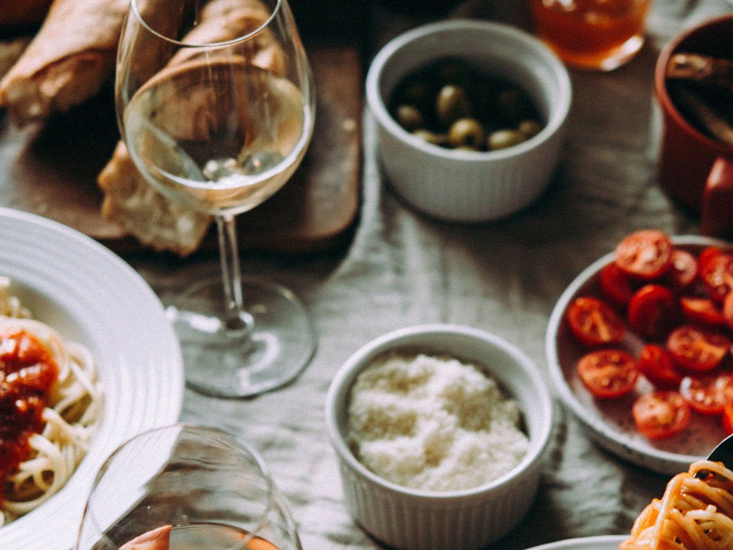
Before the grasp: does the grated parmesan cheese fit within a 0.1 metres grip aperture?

yes

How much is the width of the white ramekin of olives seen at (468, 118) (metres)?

around 0.102 metres

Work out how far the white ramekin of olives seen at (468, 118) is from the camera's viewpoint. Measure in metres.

around 0.822 metres

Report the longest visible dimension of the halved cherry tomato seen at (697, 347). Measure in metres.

around 0.028 metres

